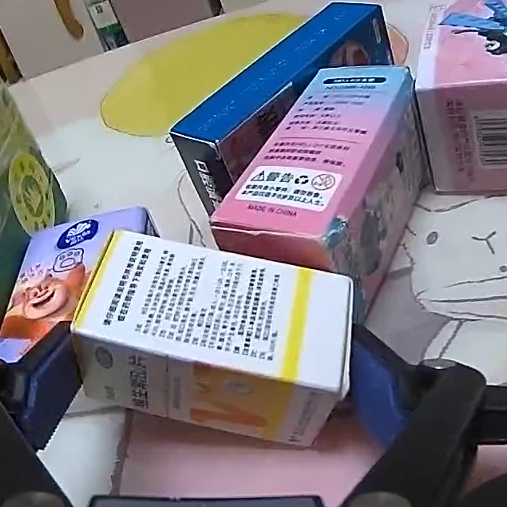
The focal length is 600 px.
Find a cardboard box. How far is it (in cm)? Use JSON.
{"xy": [185, 332], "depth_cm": 11.4}
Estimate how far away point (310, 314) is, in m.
0.12
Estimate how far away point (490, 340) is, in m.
0.13
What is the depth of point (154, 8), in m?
1.24
